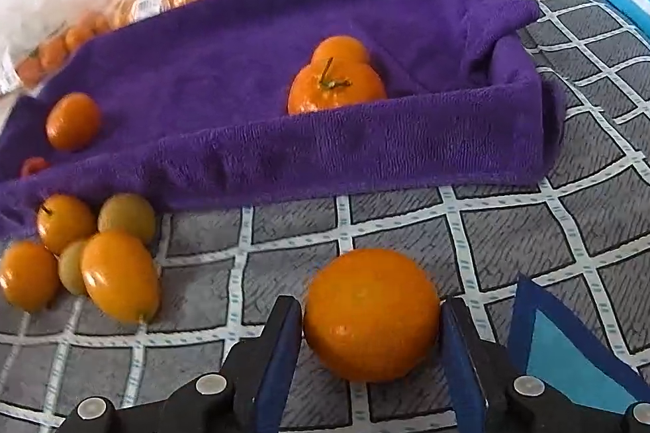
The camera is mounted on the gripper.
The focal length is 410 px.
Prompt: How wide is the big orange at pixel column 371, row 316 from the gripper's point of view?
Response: Somewhere near 1.5 inches.

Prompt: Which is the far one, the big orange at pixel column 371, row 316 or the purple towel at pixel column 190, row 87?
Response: I think the purple towel.

